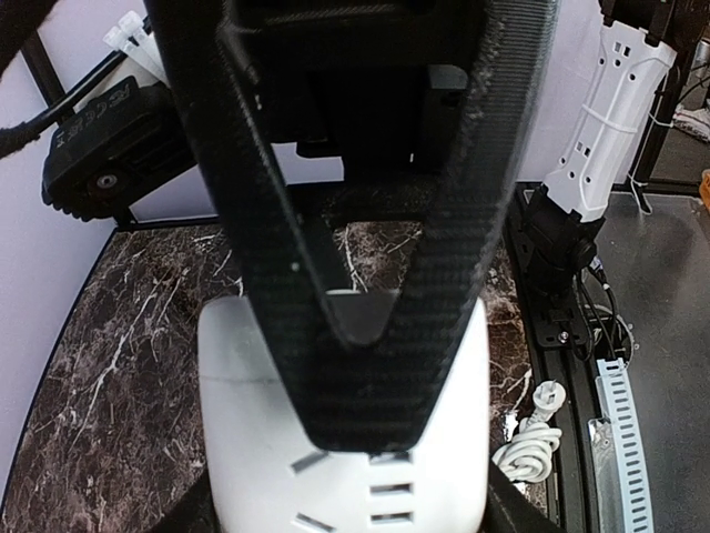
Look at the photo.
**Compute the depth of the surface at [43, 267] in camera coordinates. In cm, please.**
50.9 cm.

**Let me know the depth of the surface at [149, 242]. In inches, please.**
24.7 in.

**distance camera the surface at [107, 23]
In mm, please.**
426 mm.

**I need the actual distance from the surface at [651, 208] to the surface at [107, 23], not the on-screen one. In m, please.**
0.960 m.

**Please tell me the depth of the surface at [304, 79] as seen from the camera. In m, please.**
0.083 m.

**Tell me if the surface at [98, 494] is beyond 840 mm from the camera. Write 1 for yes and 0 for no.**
0

